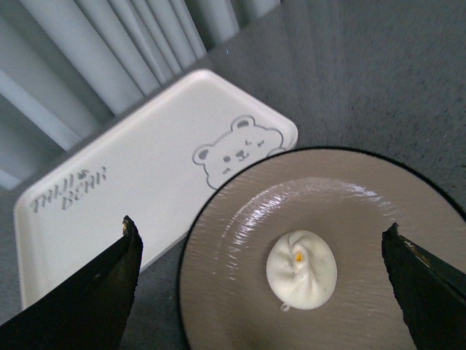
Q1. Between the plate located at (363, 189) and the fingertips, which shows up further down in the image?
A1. The fingertips.

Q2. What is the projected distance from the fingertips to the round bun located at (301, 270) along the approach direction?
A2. 6.9 cm.

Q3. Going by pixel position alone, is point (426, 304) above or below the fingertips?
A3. Below.

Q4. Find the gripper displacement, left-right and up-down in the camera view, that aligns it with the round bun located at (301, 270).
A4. 4.0 cm right / 9.0 cm down.

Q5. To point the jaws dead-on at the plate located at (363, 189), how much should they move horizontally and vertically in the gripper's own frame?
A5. 10.3 cm right / 6.2 cm down.

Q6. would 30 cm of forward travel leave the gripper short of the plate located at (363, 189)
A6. No.

